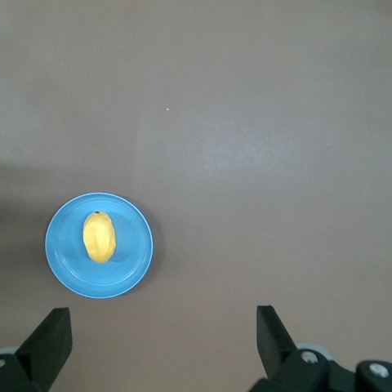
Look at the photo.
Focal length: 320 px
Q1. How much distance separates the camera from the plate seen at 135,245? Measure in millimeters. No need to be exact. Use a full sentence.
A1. Relative to the camera, the plate seen at 135,245 sits at a depth of 593 millimeters.

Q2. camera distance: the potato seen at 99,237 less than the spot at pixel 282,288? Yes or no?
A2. Yes.

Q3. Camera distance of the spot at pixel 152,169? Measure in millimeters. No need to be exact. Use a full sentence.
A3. The camera sees the spot at pixel 152,169 at a depth of 595 millimeters.

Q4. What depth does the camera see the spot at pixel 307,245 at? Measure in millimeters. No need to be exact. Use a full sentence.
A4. The distance from the camera to the spot at pixel 307,245 comes out to 623 millimeters.

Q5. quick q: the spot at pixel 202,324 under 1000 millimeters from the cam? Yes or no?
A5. Yes.

